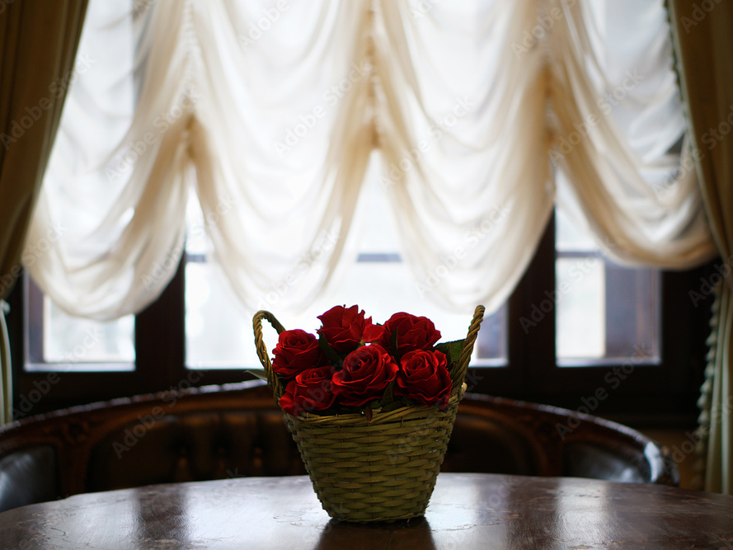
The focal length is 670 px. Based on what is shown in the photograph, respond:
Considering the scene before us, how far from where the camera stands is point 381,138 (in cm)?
208

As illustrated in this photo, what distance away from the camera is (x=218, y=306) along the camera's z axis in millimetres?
2217

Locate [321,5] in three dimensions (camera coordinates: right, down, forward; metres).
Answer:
(-0.14, -0.84, 2.08)

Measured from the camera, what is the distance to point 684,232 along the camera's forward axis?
7.02ft

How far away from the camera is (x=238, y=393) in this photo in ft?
6.27

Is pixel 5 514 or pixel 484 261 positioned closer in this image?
pixel 5 514

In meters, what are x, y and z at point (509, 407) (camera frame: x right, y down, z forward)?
(0.40, 0.37, 1.88)

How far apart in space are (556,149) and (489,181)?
0.80ft

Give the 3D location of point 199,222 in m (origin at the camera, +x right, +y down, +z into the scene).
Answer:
(-0.53, -0.17, 2.15)

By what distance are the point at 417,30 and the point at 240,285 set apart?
95cm

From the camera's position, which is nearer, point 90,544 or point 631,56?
point 90,544

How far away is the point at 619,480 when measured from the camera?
155cm

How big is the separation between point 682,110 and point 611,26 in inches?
14.0

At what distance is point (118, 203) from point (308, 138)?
0.61m

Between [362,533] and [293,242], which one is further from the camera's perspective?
[293,242]

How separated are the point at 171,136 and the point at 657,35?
157 cm

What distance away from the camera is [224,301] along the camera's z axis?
2.22m

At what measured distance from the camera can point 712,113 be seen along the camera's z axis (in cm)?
208

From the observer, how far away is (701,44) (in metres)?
2.08

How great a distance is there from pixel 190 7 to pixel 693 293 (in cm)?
188

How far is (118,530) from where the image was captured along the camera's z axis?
41.9 inches
